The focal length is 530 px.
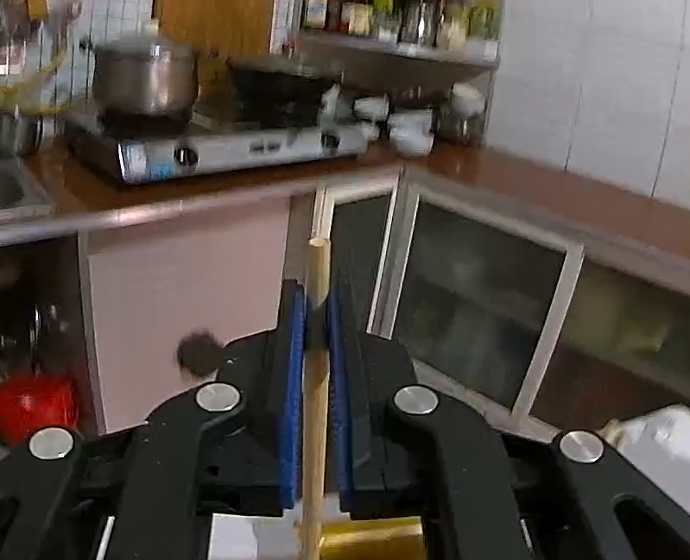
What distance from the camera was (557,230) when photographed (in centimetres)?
119.2

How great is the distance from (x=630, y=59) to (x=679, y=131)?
0.912 feet

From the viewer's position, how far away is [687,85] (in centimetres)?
132.2

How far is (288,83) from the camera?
4.085 feet

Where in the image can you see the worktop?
(529, 176)

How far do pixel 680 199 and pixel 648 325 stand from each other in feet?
1.880

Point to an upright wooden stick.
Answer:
(314,442)

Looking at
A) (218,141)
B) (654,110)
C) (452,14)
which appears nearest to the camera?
(218,141)

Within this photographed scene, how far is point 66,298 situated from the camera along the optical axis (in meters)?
0.955

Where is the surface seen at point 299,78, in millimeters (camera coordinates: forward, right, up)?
(1240, -111, 493)

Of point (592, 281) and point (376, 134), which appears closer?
point (592, 281)

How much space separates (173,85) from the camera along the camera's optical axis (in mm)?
1030

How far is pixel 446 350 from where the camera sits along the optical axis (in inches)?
61.56

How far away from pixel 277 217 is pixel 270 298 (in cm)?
23.1

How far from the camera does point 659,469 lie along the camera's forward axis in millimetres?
455

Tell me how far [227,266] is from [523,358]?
797 millimetres

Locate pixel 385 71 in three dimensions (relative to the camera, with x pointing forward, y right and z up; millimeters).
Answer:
(1909, 160, 784)

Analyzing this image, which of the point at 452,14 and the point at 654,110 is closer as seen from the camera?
the point at 654,110

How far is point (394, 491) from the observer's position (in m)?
0.074
